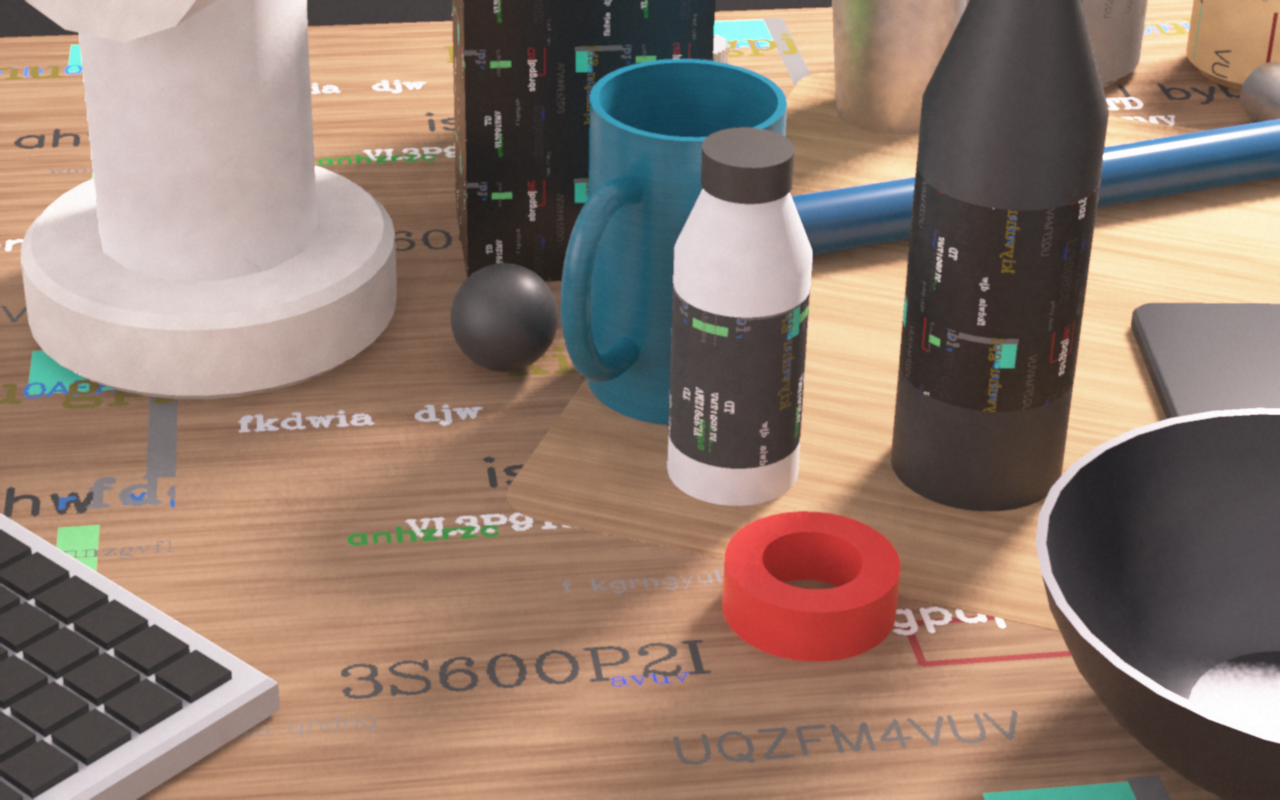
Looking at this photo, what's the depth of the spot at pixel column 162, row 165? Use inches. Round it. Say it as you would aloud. Thirty-five inches
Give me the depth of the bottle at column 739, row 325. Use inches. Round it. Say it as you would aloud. Thirty-two inches
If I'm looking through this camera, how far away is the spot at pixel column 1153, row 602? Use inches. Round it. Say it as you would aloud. Thirty inches
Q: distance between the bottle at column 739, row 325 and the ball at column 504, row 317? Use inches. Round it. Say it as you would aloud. Five inches
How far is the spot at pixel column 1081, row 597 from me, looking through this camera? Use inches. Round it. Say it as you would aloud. Twenty-nine inches
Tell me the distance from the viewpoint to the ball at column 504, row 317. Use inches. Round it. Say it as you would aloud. Thirty-five inches
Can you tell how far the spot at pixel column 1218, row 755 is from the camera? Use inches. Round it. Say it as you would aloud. Twenty-six inches
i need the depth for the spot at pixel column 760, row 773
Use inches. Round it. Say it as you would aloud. Twenty-nine inches
